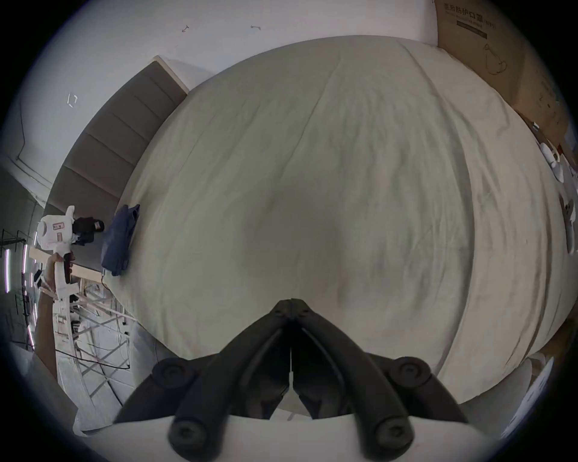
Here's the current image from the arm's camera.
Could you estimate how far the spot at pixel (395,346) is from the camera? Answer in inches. 4.2 inches.
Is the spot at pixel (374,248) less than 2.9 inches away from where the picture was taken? no
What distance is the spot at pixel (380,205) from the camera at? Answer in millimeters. About 150 millimeters from the camera.
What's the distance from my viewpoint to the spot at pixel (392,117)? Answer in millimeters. The depth is 177 millimeters.
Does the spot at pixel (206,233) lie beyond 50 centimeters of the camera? no
